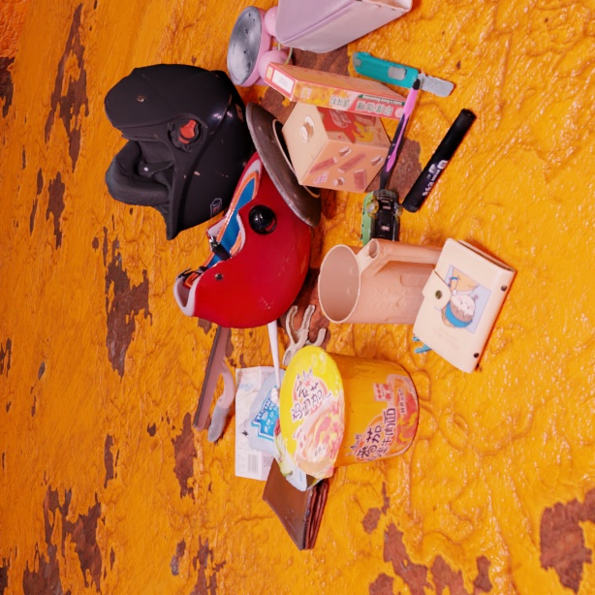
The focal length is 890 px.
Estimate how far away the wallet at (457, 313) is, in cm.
89.4
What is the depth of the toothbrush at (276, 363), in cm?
121.6
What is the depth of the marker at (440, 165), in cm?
95.7
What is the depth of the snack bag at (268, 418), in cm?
115.6
